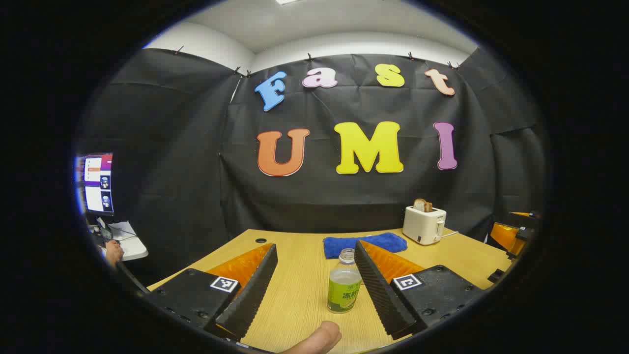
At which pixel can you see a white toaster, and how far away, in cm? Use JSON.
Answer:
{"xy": [423, 224], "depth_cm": 48.3}

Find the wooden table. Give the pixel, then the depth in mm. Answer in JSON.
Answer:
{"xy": [295, 294], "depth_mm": 286}

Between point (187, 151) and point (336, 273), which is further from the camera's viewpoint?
point (187, 151)

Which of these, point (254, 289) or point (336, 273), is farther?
point (336, 273)

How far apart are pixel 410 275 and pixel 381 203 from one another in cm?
66.6

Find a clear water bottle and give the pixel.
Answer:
(343,285)

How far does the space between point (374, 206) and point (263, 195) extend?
0.557 metres

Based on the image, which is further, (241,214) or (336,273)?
(241,214)

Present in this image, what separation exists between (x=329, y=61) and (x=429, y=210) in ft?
3.766

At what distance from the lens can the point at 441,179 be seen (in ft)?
1.996

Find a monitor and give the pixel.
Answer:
(98, 181)

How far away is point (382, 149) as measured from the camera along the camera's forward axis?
680 mm

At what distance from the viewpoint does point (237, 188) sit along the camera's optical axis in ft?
2.693

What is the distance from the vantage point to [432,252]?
400 millimetres

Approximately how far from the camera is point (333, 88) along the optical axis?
0.739 metres

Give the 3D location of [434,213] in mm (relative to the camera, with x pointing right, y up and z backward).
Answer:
(480, -157, -470)

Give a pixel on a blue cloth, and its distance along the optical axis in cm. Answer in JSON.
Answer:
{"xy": [388, 243], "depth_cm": 53.1}

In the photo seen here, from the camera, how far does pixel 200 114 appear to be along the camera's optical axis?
2.124 ft

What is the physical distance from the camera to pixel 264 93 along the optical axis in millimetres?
838

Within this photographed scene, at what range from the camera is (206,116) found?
2.245 feet

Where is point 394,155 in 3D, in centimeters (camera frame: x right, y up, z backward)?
(38.7, 13.0, -67.0)

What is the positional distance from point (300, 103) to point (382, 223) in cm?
85.6
